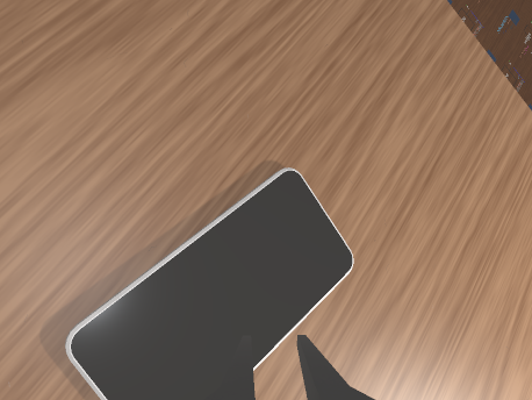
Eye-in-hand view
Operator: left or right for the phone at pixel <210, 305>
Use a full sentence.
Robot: For alignment with the phone at pixel <210, 305>, the direction of travel is left.
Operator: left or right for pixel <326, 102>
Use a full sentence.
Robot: For alignment with pixel <326, 102>, the direction of travel is right.
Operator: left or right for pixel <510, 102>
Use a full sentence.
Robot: For alignment with pixel <510, 102>, the direction of travel is right.
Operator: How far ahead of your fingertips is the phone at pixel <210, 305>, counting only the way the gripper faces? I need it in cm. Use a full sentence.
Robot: Along where the gripper points, the separation between its tips and the phone at pixel <210, 305> is 7.8cm.
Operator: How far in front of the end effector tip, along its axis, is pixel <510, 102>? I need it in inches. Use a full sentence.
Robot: Along the tool axis, pixel <510, 102> sits beyond the tool tip by 9.9in.
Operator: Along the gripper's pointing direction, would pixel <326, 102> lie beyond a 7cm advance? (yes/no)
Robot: yes
